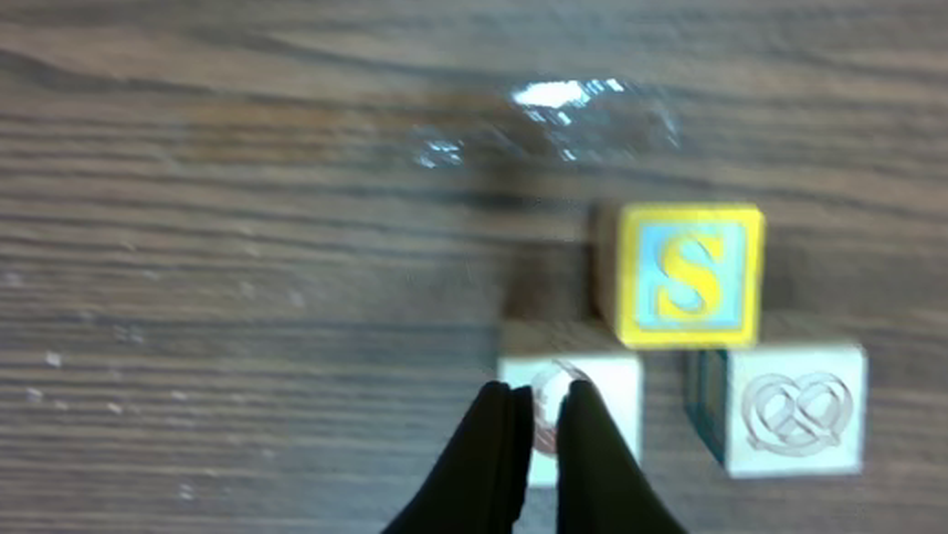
Question: How far off is the white pretzel cube @ <775, 395> from whoever took this picture?
Answer: 0.129 m

Question: Looking at the picture, what's the actual width of the white pretzel cube @ <775, 395>?
Answer: 0.040 m

Question: Estimate depth: the cyan cube @ <678, 262>.
Answer: 0.125 m

